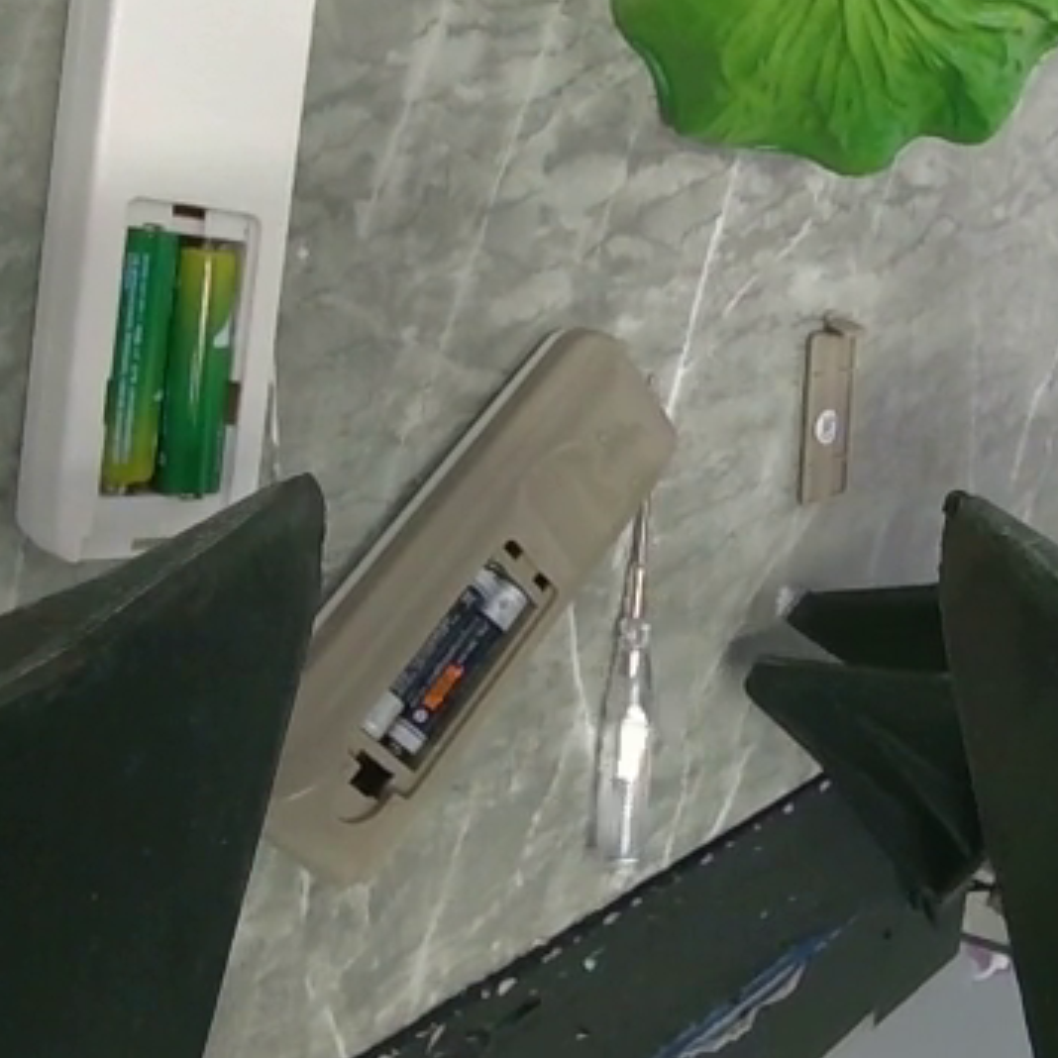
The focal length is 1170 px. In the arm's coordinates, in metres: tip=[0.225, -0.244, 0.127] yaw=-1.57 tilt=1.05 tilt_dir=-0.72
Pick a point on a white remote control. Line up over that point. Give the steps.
White remote control: pixel (176, 102)
Spot straight below the gripper: (259, 414)
Error right in the image ≈ -0.012 m
Error up in the image ≈ 0.054 m
Image right, in the arm's axes = (cos(yaw), sin(yaw)) = (cos(-1.57), sin(-1.57)) = (0.001, -1.000)
Image up, in the arm's axes = (-sin(yaw), cos(yaw)) = (1.000, 0.001)
Move = error right × image right + error up × image up = -0.012 × (0.001, -1.000) + 0.054 × (1.000, 0.001) = (0.054, 0.012) m
Target = tip + move = (0.225, -0.244) + (0.054, 0.012) = (0.279, -0.232) m
Length of the move = √(0.054² + 0.012²) = 0.055 m
Already lined up (within 0.02 m)? 0.055 ≥ 0.02, so no
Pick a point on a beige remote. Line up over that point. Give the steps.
Beige remote: pixel (471, 607)
Spot straight below the gripper: (259, 414)
Error right in the image ≈ 0.049 m
Error up in the image ≈ -0.051 m
Image right, in the arm's axes = (cos(yaw), sin(yaw)) = (cos(-1.57), sin(-1.57)) = (0.001, -1.000)
Image up, in the arm's axes = (-sin(yaw), cos(yaw)) = (1.000, 0.001)
Move = error right × image right + error up × image up = 0.049 × (0.001, -1.000) + (-0.051) × (1.000, 0.001) = (-0.051, -0.049) m
Target = tip + move = (0.225, -0.244) + (-0.051, -0.049) = (0.174, -0.293) m
Length of the move = √((-0.051)² + (-0.049)²) = 0.071 m
Already lined up (within 0.02 m)? 0.071 ≥ 0.02, so no
